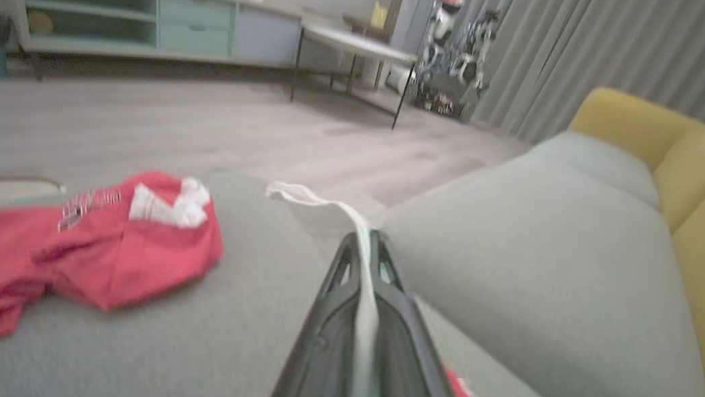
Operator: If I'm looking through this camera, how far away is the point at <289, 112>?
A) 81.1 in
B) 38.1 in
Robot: A)
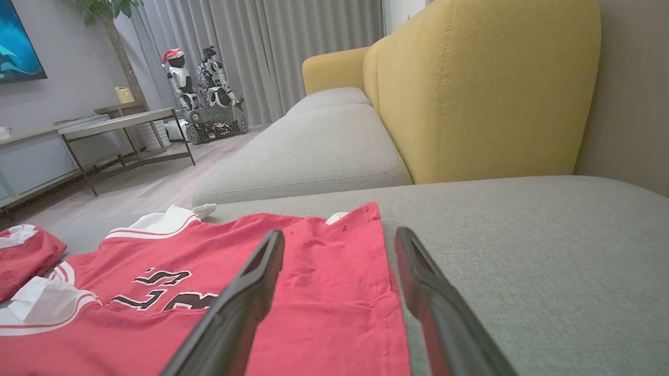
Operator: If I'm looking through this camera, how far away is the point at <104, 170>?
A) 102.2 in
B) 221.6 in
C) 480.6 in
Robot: A)
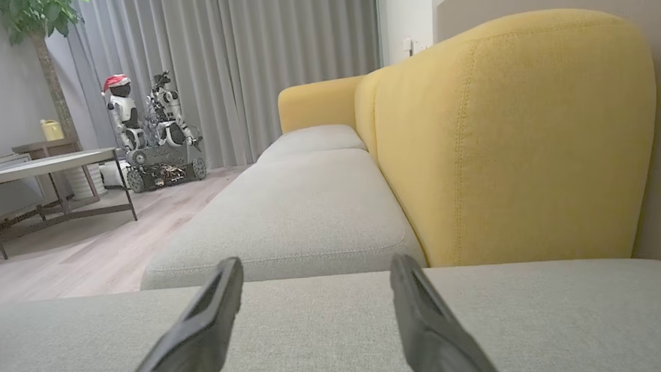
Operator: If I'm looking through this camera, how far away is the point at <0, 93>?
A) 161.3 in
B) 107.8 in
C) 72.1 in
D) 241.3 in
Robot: B)
